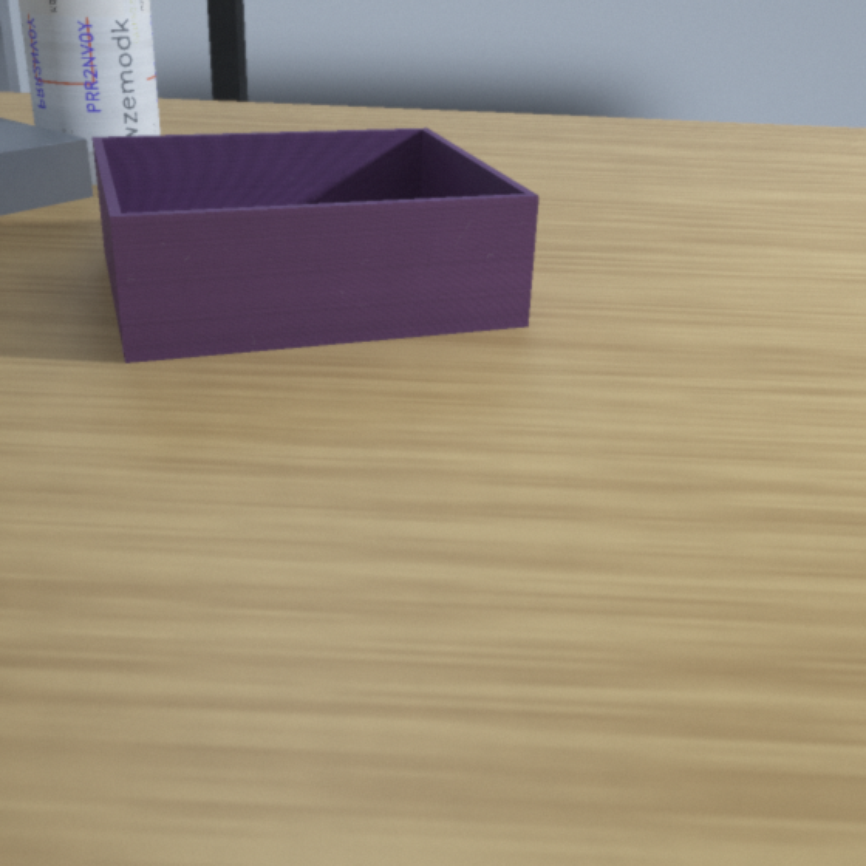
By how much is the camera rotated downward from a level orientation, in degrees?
27
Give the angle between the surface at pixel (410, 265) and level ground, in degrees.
90
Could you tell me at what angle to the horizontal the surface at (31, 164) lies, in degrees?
90
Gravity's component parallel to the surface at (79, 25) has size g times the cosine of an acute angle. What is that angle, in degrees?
0
